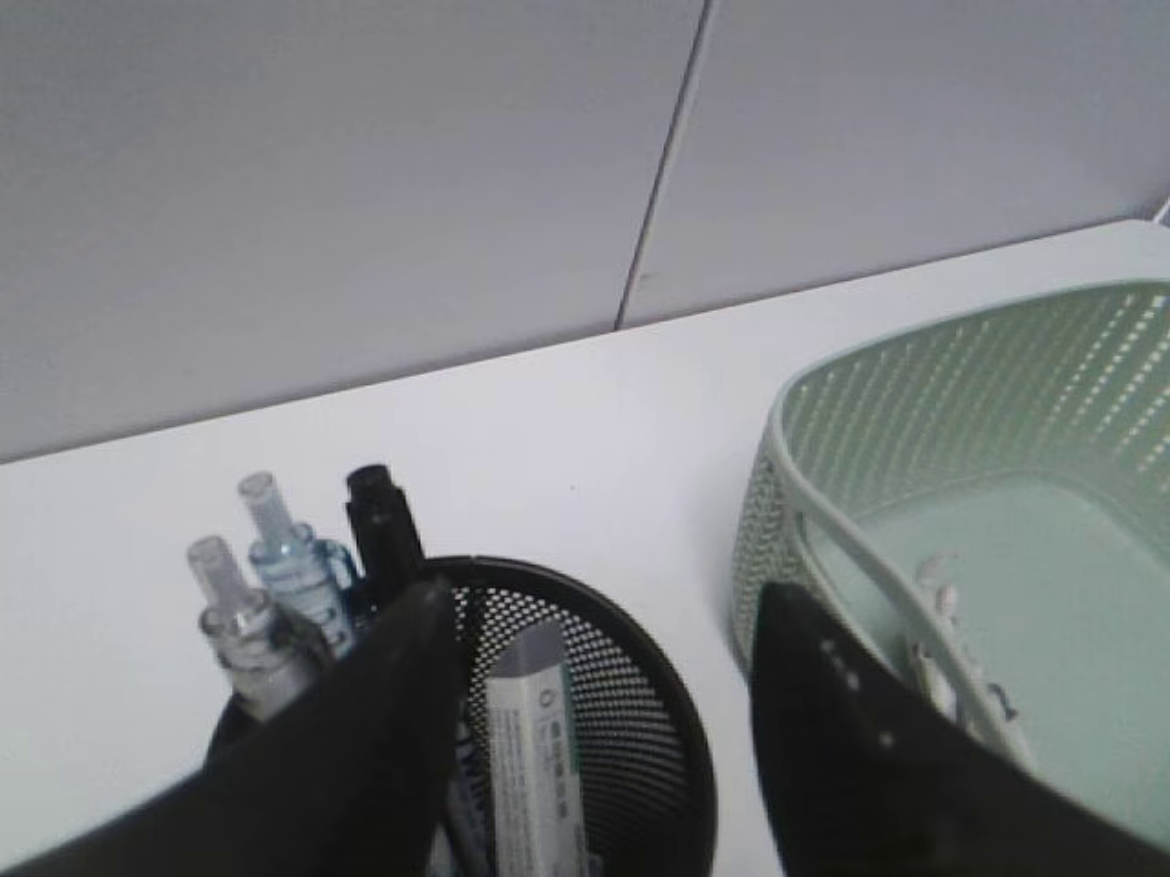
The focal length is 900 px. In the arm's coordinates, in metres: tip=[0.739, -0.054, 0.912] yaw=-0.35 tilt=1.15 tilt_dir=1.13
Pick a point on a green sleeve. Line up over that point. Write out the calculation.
Green sleeve: at (540, 750)
Going straight down, the gripper lands at: (531, 805)
Error right in the picture ~ 0.001 m
Error up in the picture ~ 0.009 m
Picture right, in the arm's axes = (cos(yaw), sin(yaw)) = (cos(-0.35), sin(-0.35)) = (0.939, -0.343)
Picture up, in the arm's axes = (-sin(yaw), cos(yaw)) = (0.343, 0.939)
Move = error right * picture right + error up * picture up = 0.001 * (0.939, -0.343) + 0.009 * (0.343, 0.939) = (0.004, 0.008) m
Target = tip + move = (0.739, -0.054) + (0.004, 0.008) = (0.743, -0.046) m
Distance to move = sqrt(0.004**2 + 0.008**2) = 0.009 m
Lined up already (within 0.02 m)? 0.009 < 0.02, so yes
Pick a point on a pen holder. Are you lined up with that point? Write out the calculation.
Pen holder: at (622, 731)
Going straight down, the gripper lands at: (531, 805)
Error right in the picture ~ 0.016 m
Error up in the picture ~ 0.013 m
Picture right, in the arm's axes = (cos(yaw), sin(yaw)) = (cos(-0.35), sin(-0.35)) = (0.939, -0.343)
Picture up, in the arm's axes = (-sin(yaw), cos(yaw)) = (0.343, 0.939)
Move = error right * picture right + error up * picture up = 0.016 * (0.939, -0.343) + 0.013 * (0.343, 0.939) = (0.019, 0.007) m
Target = tip + move = (0.739, -0.054) + (0.019, 0.007) = (0.758, -0.047) m
Distance to move = sqrt(0.019**2 + 0.007**2) = 0.02025 m
Lined up (within 0.02 m)? 0.02025 >= 0.02, so no
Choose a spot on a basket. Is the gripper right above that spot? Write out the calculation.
Basket: at (913, 441)
Going straight down, the gripper lands at: (531, 805)
Error right in the picture ~ 0.133 m
Error up in the picture ~ 0.147 m
Picture right, in the arm's axes = (cos(yaw), sin(yaw)) = (cos(-0.35), sin(-0.35)) = (0.939, -0.343)
Picture up, in the arm's axes = (-sin(yaw), cos(yaw)) = (0.343, 0.939)
Move = error right * picture right + error up * picture up = 0.133 * (0.939, -0.343) + 0.147 * (0.343, 0.939) = (0.175, 0.092) m
Target = tip + move = (0.739, -0.054) + (0.175, 0.092) = (0.914, 0.038) m
Distance to move = sqrt(0.175**2 + 0.092**2) = 0.198 m
Lined up (within 0.02 m)? 0.198 >= 0.02, so no
